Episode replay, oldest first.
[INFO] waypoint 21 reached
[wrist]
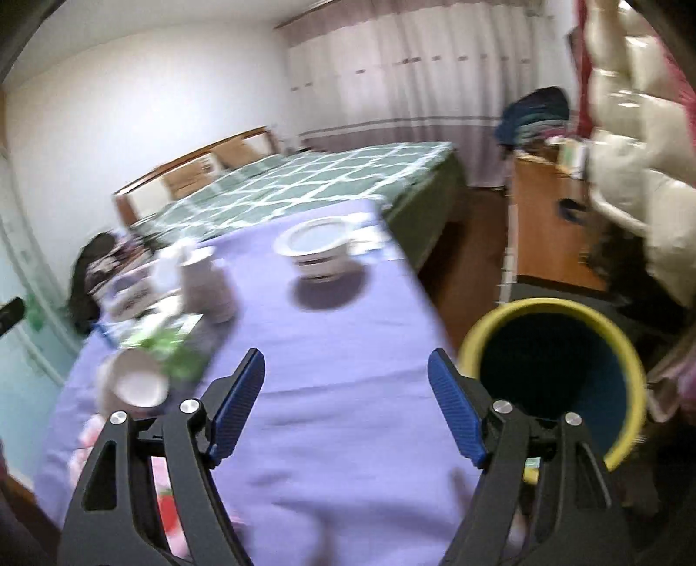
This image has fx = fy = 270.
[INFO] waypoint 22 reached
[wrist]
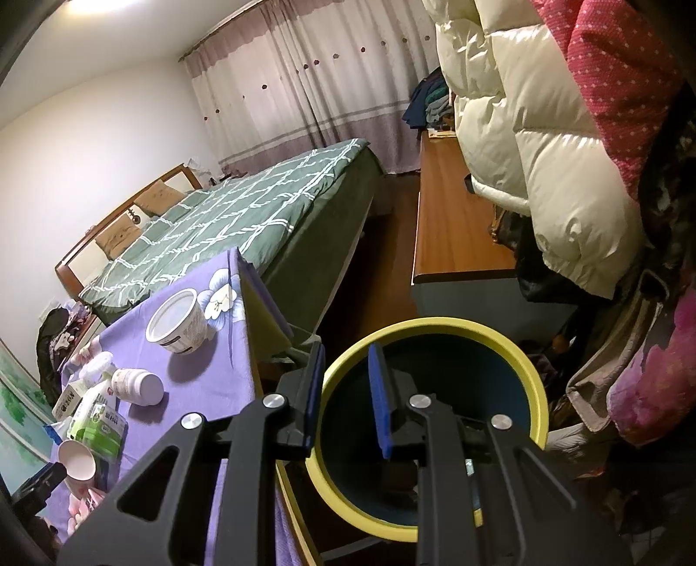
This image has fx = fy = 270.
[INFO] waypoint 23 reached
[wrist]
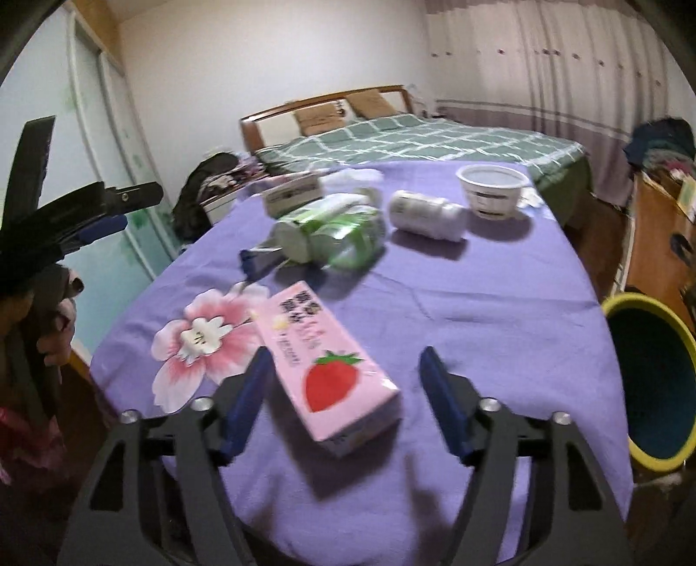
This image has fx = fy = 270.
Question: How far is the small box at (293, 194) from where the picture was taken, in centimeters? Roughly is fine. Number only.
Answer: 30

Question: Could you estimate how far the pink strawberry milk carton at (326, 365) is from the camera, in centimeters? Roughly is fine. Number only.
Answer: 14

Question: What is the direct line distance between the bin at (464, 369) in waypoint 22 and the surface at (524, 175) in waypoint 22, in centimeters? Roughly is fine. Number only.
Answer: 23

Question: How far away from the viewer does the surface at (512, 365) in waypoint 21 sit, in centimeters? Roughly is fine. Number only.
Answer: 29

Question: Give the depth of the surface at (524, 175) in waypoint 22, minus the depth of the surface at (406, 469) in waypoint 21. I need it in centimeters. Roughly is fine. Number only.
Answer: 5

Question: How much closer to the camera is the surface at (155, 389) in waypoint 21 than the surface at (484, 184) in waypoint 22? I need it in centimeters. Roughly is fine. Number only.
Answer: 10

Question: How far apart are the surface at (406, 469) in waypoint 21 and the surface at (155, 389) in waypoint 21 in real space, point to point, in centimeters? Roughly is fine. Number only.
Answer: 21

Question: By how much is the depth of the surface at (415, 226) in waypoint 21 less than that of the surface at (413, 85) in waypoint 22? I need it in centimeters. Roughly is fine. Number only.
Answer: 89

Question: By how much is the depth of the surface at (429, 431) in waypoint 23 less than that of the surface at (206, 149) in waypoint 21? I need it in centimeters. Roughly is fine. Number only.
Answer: 206

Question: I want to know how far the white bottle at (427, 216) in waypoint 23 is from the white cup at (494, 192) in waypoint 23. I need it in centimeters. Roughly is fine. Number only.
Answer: 9

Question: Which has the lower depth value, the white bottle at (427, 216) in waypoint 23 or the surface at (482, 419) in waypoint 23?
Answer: surface at (482, 419) in waypoint 23

